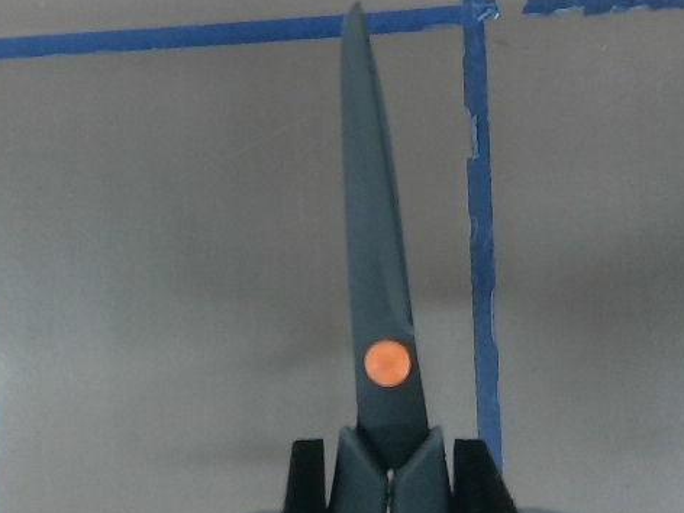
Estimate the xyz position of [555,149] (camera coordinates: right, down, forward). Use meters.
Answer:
(0.093, -0.046, 0.290)

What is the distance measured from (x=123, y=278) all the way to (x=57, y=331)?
4.1cm

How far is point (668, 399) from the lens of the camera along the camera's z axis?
0.954 feet

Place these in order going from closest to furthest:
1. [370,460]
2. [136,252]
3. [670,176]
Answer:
[370,460] → [670,176] → [136,252]

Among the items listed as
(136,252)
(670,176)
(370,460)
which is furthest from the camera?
(136,252)

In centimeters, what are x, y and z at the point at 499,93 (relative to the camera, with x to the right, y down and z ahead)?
(6.8, -7.1, 29.1)

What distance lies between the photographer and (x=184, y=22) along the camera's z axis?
30.2cm

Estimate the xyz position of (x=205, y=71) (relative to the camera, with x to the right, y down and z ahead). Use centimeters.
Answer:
(-6.2, -8.4, 30.2)

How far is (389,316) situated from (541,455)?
17.6cm

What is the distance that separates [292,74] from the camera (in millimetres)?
298

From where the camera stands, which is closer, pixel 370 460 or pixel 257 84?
pixel 370 460

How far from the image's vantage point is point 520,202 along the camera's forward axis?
292mm

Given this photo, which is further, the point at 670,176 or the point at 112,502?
the point at 112,502

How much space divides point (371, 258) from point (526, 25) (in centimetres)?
18.0

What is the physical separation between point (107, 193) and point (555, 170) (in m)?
0.202

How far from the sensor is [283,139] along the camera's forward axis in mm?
300

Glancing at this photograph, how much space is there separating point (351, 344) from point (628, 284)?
0.403ft

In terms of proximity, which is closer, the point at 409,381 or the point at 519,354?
the point at 409,381

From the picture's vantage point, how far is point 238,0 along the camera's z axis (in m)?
0.299

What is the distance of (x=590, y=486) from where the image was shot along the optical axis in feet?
0.969

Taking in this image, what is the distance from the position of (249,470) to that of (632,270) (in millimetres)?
192

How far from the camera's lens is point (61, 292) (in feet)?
1.026

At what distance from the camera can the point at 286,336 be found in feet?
0.998
